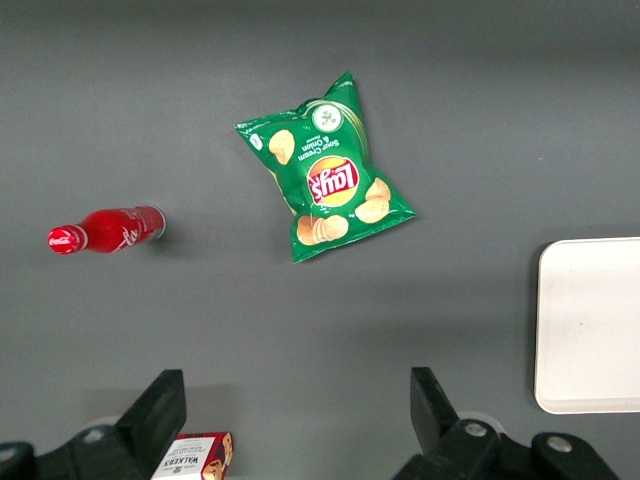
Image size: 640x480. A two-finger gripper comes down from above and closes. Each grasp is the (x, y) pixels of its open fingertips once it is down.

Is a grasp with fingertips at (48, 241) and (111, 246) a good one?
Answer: Yes

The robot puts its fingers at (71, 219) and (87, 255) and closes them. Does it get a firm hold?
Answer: Yes

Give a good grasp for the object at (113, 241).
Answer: [[76, 212], [84, 261]]

